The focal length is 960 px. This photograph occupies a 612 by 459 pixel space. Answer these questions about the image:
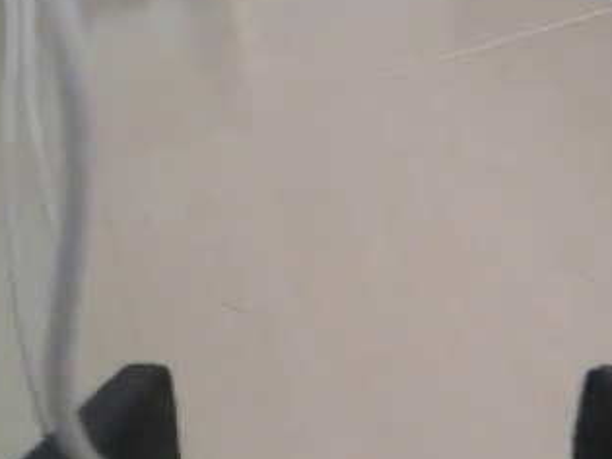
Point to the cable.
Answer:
(57,302)

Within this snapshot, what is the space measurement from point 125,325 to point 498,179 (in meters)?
0.284

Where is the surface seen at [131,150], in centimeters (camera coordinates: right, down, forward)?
(-15.7, -7.1, 87.3)

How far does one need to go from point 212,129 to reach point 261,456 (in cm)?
41.0

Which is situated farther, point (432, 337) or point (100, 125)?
point (100, 125)

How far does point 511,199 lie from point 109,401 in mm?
595

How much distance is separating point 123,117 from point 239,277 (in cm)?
33.0

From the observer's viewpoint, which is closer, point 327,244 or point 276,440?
point 276,440

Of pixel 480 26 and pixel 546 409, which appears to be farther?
pixel 480 26

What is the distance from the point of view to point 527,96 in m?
0.798

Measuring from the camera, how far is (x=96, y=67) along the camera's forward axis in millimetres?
1066

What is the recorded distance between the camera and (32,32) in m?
1.192

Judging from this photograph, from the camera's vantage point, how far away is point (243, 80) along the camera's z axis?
95.7cm

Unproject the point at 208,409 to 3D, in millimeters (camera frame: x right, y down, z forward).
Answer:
(-55, 103, 567)

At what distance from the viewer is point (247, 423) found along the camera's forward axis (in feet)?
1.810

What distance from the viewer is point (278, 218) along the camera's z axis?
2.374 feet

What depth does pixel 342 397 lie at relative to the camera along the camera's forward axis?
55.1 centimetres

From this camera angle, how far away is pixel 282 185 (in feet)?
2.504
